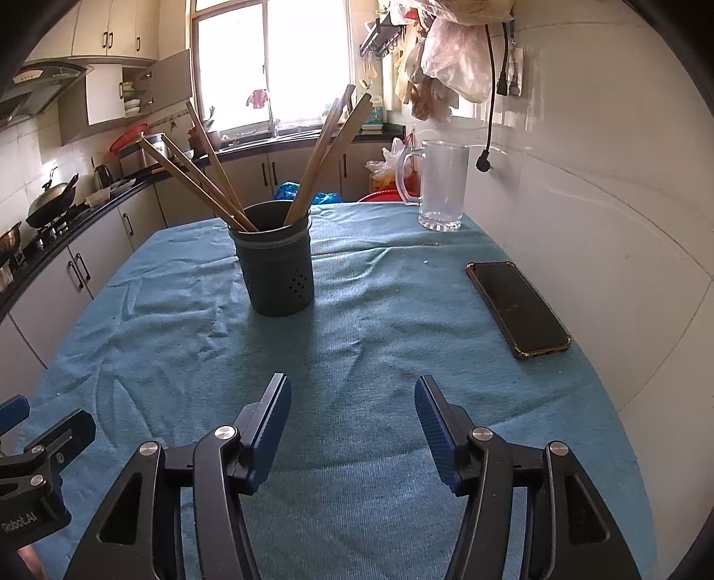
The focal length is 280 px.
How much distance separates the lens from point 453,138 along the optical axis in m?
0.70

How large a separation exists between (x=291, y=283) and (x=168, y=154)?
170.3cm

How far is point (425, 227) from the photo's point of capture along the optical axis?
446mm

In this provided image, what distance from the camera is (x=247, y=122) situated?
5.040 ft

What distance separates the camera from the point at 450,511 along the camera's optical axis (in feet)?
0.43

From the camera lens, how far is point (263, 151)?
117.7 centimetres

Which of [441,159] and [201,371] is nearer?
[201,371]

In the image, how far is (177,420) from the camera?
0.18 m

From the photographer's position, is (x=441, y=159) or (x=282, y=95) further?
(x=282, y=95)

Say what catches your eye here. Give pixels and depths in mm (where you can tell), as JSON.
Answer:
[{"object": "clear case", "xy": [518, 308]}, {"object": "clear glass jug", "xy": [442, 188]}, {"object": "dark grey perforated cylindrical holder", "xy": [277, 268], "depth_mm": 246}, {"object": "long wooden utensils", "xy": [208, 184]}]

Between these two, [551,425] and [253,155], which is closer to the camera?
[551,425]

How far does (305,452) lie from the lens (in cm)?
17.3

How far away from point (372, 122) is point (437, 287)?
162.9cm

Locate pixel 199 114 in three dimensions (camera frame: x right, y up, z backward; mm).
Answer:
(-1122, 1429, -1406)

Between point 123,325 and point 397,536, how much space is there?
387 millimetres

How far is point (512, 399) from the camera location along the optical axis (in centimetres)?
19.4

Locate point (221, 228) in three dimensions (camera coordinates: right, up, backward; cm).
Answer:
(-25.8, 15.8, -48.4)

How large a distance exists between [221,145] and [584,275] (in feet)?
6.60
